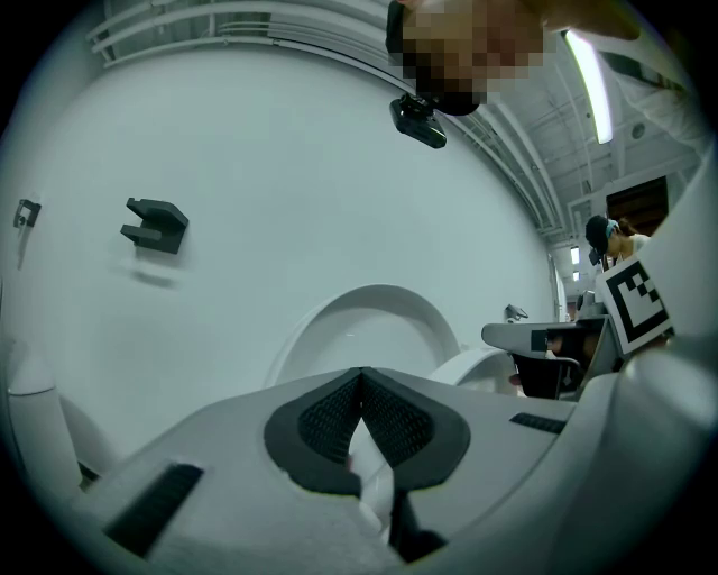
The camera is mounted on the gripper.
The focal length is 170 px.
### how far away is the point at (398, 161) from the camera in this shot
662 millimeters

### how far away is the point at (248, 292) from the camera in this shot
376 millimeters

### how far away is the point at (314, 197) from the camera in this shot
478 millimeters

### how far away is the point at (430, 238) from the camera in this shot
658 millimeters

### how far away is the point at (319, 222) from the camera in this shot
474 millimeters

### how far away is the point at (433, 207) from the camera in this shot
703 millimeters

